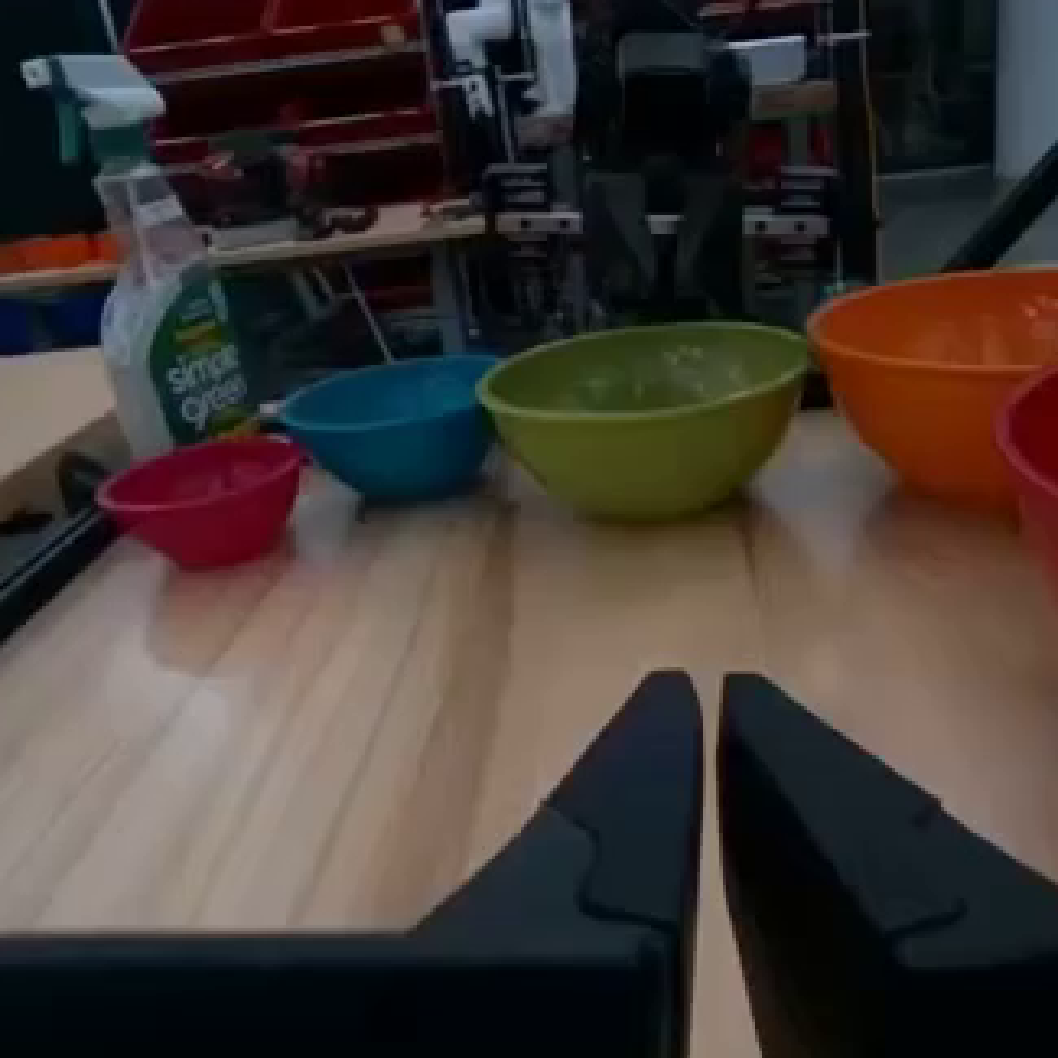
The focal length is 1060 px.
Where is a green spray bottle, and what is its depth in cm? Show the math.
Location: (174, 356)
Edges: (86, 55), (195, 440)
Apparent size = sqrt((195 - 86)^2 + (440 - 55)^2) = 400 px
Real size: about 23.1 cm
Distance from the camera = focal length * real size / apparent size = 1060 * 23.1 / 400 = 61.2 cm
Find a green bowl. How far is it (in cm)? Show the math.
Location: (636, 447)
Edges: (503, 436), (792, 410)
Apparent size = sqrt((792 - 503)^2 + (436 - 410)^2) = 290 px
Real size: about 15.8 cm
Distance from the camera = focal length * real size / apparent size = 1060 * 15.8 / 290 = 57.8 cm
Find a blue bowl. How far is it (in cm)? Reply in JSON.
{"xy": [389, 431], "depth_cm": 64.1}
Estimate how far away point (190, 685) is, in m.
0.493
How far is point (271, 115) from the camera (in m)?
3.660
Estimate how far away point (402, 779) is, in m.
0.407
